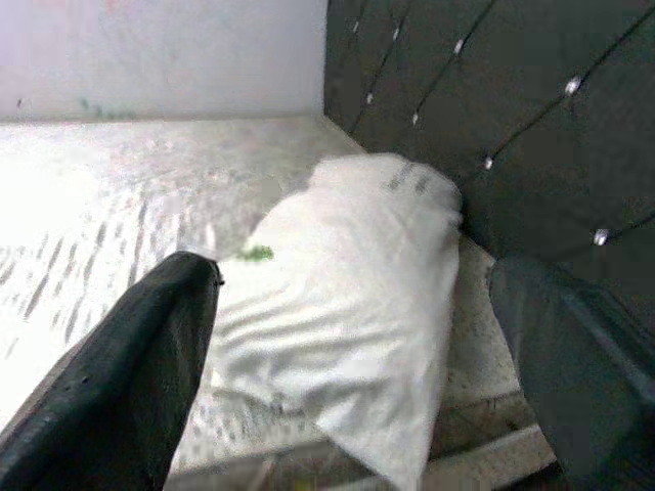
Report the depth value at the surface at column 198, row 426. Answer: Somewhere near 48.2 cm.
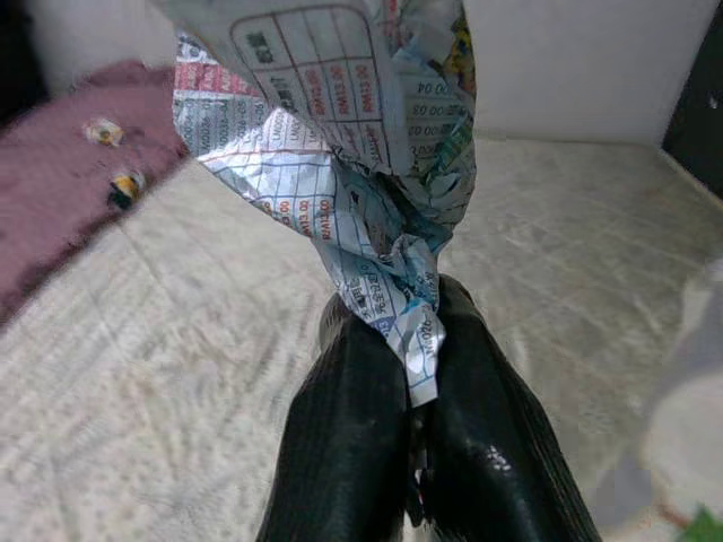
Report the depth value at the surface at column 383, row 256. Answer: Somewhere near 6.9 cm.
